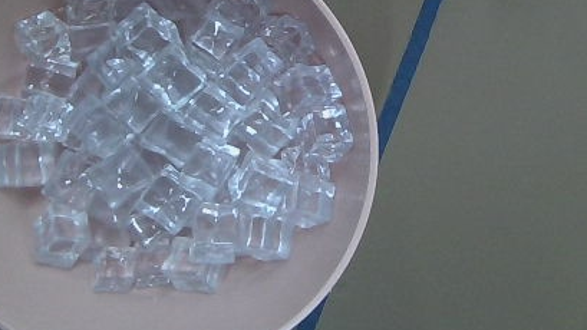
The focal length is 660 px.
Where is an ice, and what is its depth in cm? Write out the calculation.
Location: (0, 112)
Opposite edges: (0, 95), (0, 139)
Size in pixels = 139 - 95 = 44 px
Physical size ~ 2.2 cm
Depth = focal length * physical size / size in pixels = 660 * 2.2 / 44 = 33.0 cm
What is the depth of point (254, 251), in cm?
33.8
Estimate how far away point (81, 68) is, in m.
0.334
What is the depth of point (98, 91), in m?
0.332
